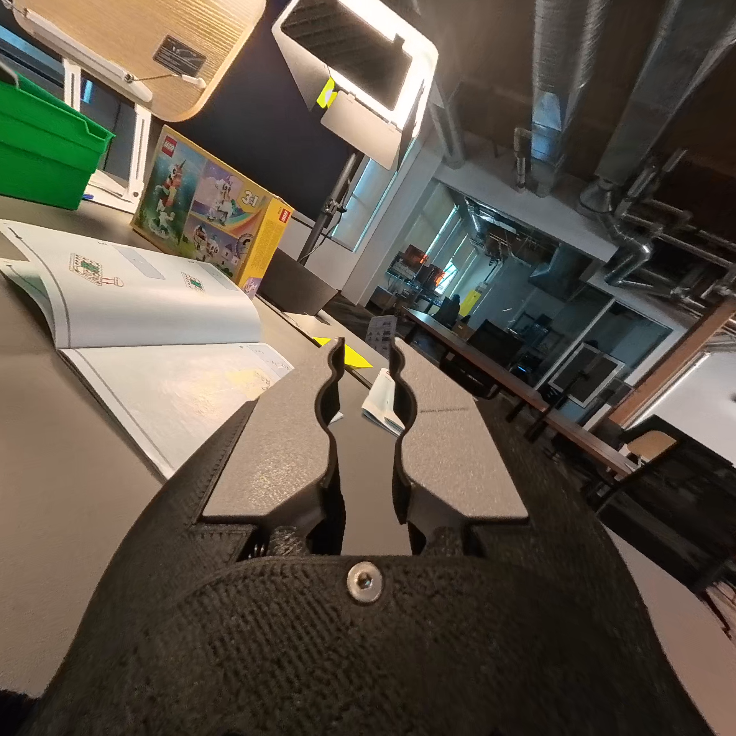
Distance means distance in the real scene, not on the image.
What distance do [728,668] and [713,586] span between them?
468.0cm

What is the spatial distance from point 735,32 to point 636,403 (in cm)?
363.1

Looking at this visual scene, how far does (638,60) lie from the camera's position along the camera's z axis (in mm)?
2490

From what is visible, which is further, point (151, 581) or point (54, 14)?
point (54, 14)

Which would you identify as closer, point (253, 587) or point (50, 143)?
point (253, 587)

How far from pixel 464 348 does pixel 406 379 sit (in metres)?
2.262

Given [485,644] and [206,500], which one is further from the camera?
[206,500]

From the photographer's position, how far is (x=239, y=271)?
391mm

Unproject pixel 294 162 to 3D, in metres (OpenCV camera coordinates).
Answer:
(-0.411, -1.150, 1.729)

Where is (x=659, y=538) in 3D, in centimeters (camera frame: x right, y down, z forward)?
(139.4, 81.6, 147.5)

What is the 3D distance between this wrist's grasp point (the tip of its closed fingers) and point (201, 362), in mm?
170

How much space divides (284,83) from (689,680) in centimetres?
213.9

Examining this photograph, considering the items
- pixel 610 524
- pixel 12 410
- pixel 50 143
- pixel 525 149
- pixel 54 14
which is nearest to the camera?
pixel 12 410

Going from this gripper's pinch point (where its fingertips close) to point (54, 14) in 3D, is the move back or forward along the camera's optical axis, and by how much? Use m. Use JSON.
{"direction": "forward", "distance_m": 0.288}

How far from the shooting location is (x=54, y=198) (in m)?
0.354

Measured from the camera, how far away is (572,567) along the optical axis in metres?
0.055

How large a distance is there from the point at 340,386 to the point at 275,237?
0.214 m

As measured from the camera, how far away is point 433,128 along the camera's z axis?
481.5cm

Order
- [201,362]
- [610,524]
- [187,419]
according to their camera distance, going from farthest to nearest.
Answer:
[610,524], [201,362], [187,419]

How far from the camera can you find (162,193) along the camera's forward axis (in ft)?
1.341

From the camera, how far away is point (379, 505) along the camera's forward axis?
0.230 metres

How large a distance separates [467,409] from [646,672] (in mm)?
58

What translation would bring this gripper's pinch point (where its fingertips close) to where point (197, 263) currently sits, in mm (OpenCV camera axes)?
(-188, -103, 189)

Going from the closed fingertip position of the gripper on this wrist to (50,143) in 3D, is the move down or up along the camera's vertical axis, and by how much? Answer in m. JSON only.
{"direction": "up", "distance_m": 0.218}

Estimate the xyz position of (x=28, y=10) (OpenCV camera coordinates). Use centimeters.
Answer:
(-46.1, -48.6, 41.9)

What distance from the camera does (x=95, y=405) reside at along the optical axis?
17.3 cm

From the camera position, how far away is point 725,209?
323.9cm
